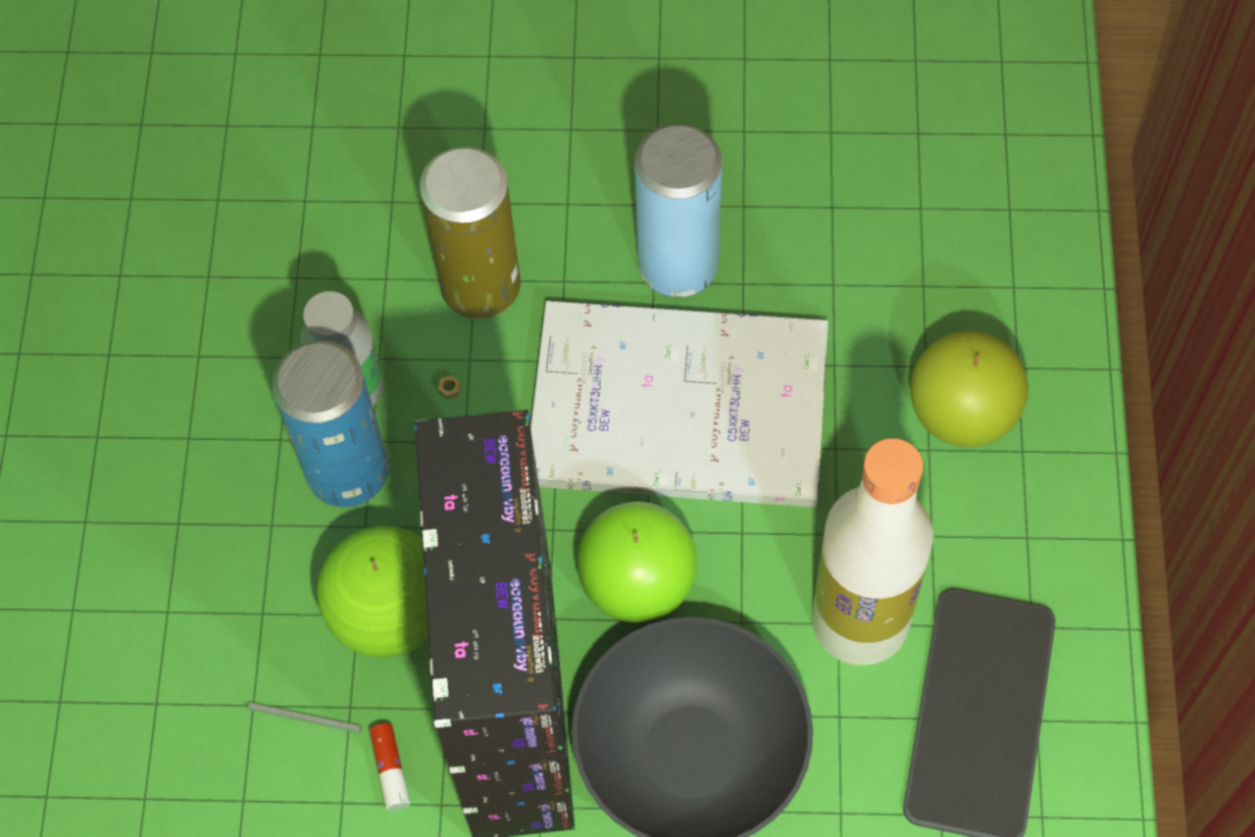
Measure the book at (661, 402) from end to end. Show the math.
Actual size ≈ 18.2 cm
Edges: (535, 394), (822, 414)
Size in pixels = √((822 - 535)² + (414 - 394)²) = 288 px
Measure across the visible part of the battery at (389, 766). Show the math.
Actual size ≈ 5.2 cm
Edges: (380, 724), (398, 808)
Size in pixels = √((398 - 380)² + (808 - 724)²) = 86 px
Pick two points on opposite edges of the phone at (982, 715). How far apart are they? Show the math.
Actual size ≈ 7.2 cm
Edges: (919, 705), (1040, 725)
Size in pixels = √((1040 - 919)² + (725 - 705)²) = 123 px
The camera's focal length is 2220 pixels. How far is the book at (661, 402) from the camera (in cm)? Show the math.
Distance = focal length · actual size / size in pixels = 2220 · 18.2 / 288 = 140.3 cm
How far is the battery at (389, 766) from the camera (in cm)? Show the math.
Distance = focal length · actual size / size in pixels = 2220 · 5.2 / 86 = 134.2 cm
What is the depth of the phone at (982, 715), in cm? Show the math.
Distance = focal length · actual size / size in pixels = 2220 · 7.2 / 123 = 130.0 cm
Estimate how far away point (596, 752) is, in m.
1.303
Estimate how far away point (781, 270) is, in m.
1.465
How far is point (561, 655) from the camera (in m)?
1.354
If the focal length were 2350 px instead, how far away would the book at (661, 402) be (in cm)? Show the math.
Distance = focal length · actual size / size in pixels = 2350 · 18.2 / 288 = 148.5 cm
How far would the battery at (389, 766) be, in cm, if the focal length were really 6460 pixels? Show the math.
Distance = focal length · actual size / size in pixels = 6460 · 5.2 / 86 = 390.6 cm
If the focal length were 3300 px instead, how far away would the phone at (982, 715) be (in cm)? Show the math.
Distance = focal length · actual size / size in pixels = 3300 · 7.2 / 123 = 193.2 cm
